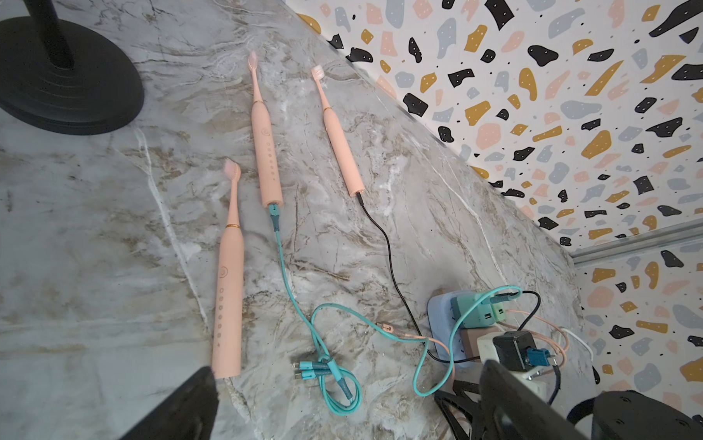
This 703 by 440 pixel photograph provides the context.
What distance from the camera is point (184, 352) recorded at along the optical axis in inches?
8.95

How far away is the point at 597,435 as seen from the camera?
0.190 metres

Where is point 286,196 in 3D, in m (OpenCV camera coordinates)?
(-0.085, -0.028, 0.337)

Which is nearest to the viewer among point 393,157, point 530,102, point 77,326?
point 77,326

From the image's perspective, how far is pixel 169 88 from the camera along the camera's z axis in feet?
1.001

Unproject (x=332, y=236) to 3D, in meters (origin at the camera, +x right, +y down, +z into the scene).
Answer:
(-0.027, 0.022, 0.354)

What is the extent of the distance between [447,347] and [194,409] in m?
0.356

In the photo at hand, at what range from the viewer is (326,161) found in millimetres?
395

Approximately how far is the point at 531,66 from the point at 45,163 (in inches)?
26.57

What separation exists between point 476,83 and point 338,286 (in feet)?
1.513

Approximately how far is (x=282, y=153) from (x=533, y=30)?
1.478 ft

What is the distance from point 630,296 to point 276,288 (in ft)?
2.893

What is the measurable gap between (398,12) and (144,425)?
1.888 feet

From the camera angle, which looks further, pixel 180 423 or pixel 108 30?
pixel 108 30

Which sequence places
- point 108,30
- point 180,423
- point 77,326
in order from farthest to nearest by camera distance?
point 108,30, point 77,326, point 180,423

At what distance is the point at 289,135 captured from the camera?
0.375m

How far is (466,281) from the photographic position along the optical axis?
0.473 metres

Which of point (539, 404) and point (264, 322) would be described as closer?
point (539, 404)

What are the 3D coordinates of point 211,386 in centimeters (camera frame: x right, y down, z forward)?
(-4.8, 5.3, 8.6)

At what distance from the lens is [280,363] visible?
0.266 metres

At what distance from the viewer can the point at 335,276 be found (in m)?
0.336

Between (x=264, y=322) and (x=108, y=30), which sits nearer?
(x=264, y=322)

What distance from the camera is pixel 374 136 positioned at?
47.6cm
